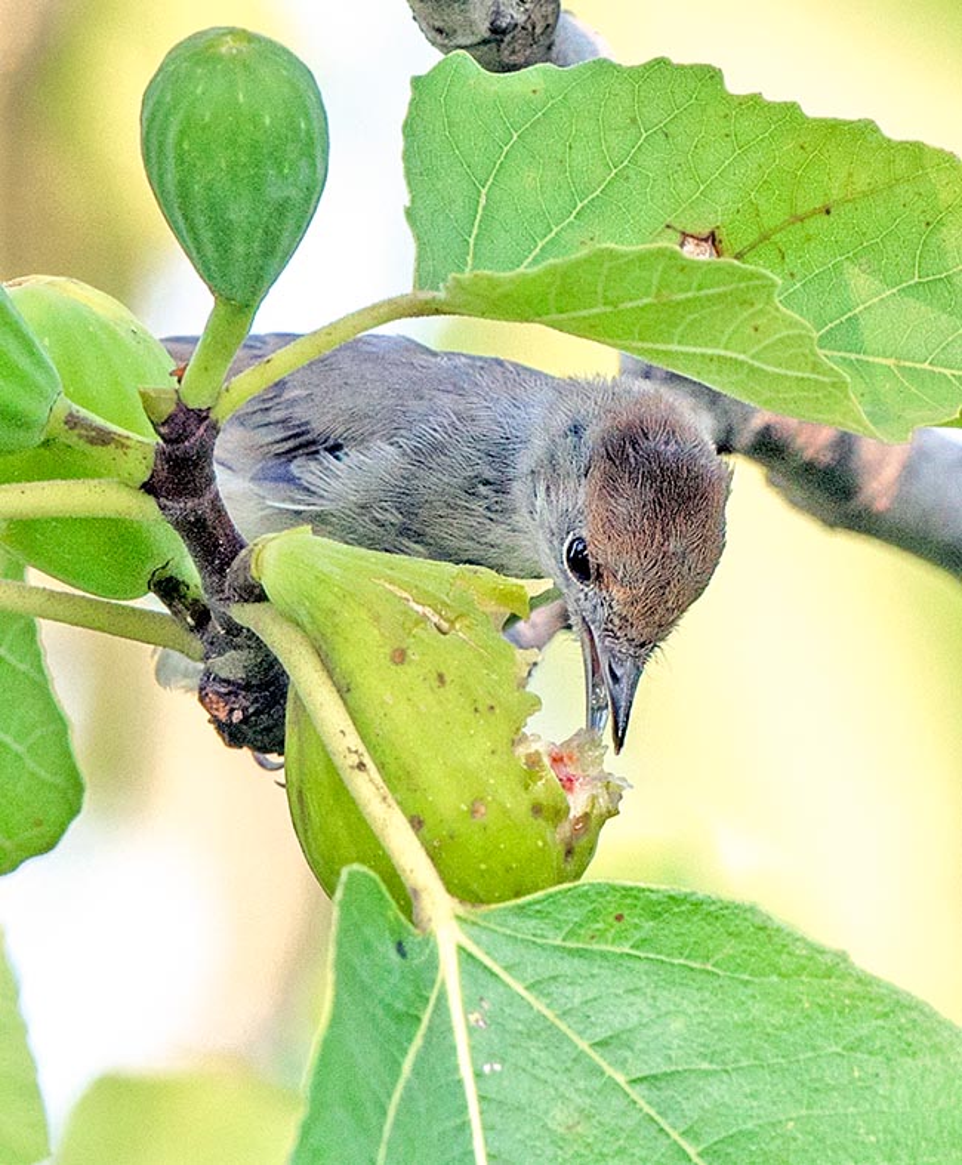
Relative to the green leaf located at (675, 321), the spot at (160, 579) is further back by 4 centimetres.
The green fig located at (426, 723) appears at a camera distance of 25 centimetres.
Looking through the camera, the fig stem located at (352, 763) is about 24 centimetres away.
